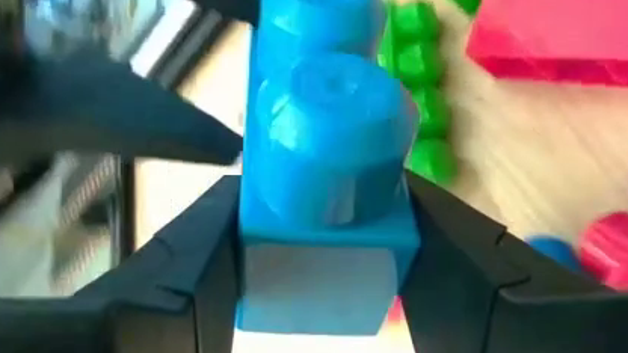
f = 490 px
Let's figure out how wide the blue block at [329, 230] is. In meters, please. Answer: 0.029
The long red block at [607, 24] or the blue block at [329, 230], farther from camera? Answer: long red block
